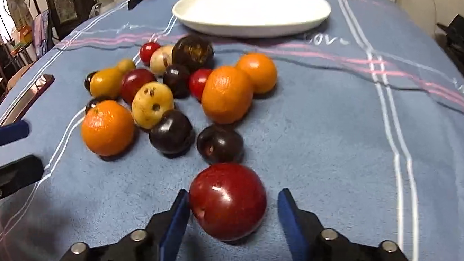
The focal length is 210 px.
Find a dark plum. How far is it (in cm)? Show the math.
Position in the image: (220, 143)
Edge pixels: (196, 145), (243, 142)
Size in the image = sqrt((243 - 196)^2 + (145 - 142)^2) = 47 px
True size ≈ 3.2 cm
Depth = focal length * true size / size in the image = 210 * 3.2 / 47 = 14.3 cm
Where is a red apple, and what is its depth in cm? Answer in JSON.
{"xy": [228, 201], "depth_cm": 9.6}
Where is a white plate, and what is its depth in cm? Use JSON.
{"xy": [251, 9], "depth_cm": 32.4}
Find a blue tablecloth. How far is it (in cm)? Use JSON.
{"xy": [324, 139], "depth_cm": 15.2}
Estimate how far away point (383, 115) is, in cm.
16.1
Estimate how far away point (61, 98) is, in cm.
22.8
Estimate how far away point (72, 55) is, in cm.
32.1
